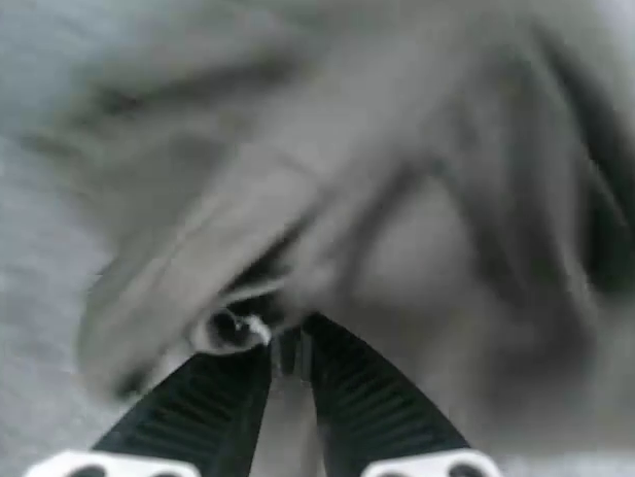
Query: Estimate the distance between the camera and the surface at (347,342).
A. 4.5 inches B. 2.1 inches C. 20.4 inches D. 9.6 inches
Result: A
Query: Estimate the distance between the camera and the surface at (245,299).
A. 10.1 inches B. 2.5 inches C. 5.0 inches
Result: C
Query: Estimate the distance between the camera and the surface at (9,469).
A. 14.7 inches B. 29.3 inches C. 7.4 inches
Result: C
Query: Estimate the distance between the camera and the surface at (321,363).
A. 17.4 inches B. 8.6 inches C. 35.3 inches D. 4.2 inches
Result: D
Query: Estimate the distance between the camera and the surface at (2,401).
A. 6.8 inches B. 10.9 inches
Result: A
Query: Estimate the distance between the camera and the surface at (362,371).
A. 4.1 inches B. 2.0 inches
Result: A
